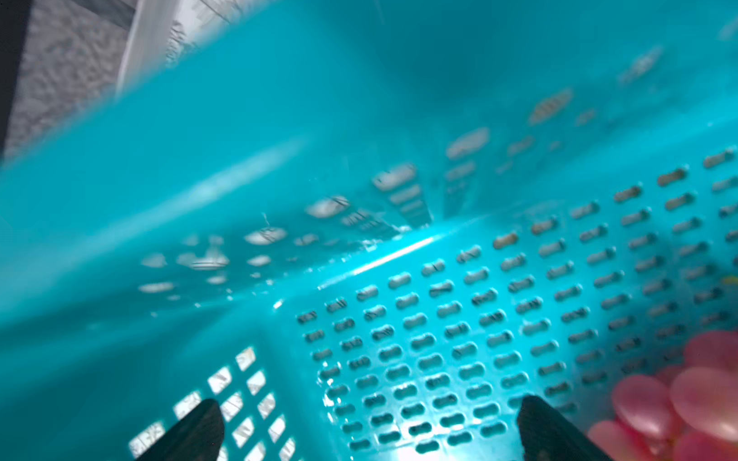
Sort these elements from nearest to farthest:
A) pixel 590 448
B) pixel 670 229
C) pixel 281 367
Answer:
pixel 590 448, pixel 670 229, pixel 281 367

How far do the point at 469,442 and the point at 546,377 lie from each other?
4.5 cm

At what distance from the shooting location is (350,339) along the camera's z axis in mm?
144

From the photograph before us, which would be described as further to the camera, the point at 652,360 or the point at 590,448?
the point at 652,360

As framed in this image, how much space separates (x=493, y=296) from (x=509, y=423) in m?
0.06

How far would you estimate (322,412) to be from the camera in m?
0.15

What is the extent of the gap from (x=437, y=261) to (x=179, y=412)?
11.4 centimetres

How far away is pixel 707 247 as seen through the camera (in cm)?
11.4

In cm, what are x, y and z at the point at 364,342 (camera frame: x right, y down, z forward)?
(-0.2, 4.9, 14.3)

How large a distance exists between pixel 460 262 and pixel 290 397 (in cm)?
10.2

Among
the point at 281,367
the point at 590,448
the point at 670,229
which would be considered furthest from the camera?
the point at 281,367

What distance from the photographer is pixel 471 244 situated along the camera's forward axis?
12.7 centimetres

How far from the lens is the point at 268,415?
13.8 centimetres

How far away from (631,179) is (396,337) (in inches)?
4.27

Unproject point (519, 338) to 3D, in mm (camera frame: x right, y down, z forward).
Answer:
(64, 43, 129)

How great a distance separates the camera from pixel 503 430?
0.14 metres

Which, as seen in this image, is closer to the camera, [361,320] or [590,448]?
[590,448]

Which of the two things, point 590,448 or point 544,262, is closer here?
point 590,448

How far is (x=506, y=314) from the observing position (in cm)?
12.9

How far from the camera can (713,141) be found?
10.8 cm

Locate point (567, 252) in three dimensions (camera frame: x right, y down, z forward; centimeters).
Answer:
(7.8, 0.8, 12.1)

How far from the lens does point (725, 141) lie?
0.11 m

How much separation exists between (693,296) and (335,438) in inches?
6.38
